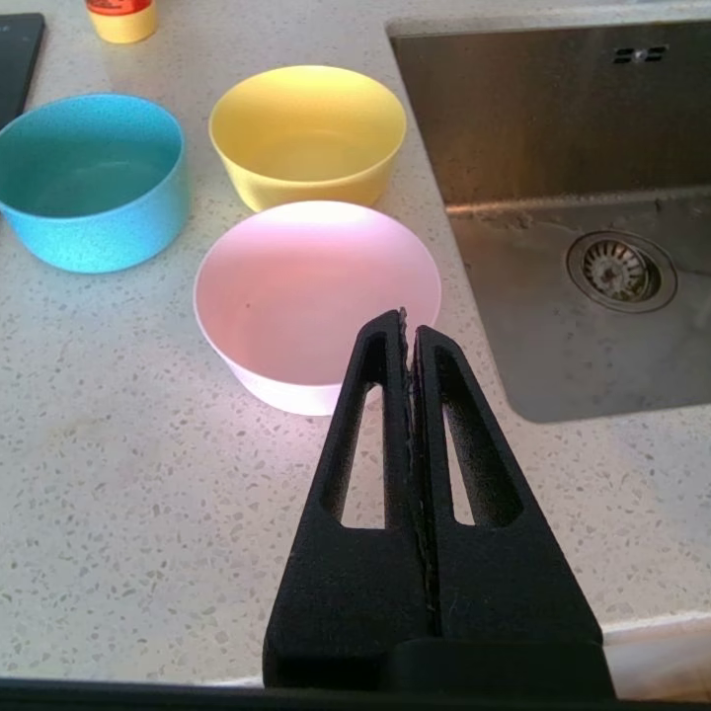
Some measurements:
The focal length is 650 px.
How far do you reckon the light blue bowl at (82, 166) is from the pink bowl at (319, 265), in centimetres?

17.9 centimetres.

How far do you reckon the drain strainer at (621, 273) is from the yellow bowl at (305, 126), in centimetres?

42.9 centimetres.

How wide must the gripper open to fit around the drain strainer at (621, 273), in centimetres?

11.8 centimetres.

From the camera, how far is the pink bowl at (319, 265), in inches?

14.5 inches.

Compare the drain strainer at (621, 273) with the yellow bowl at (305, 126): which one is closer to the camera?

The yellow bowl.

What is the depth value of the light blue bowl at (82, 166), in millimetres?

418 millimetres.

